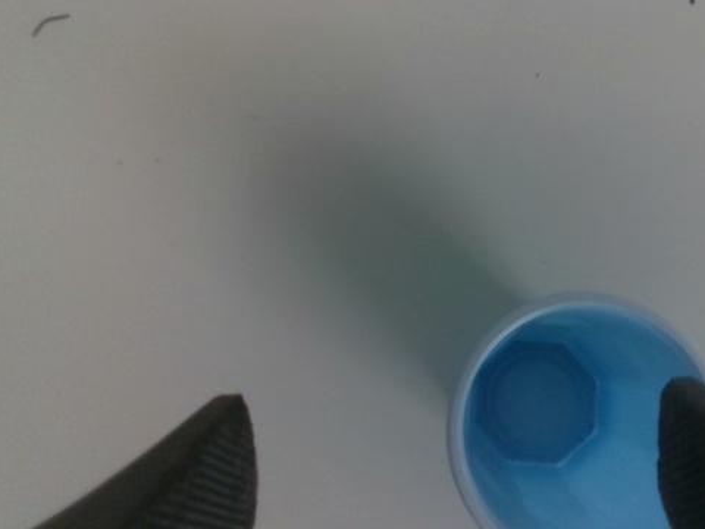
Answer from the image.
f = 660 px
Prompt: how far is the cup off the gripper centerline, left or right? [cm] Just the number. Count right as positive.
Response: 4.6

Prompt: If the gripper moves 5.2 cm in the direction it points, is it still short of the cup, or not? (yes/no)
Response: Yes

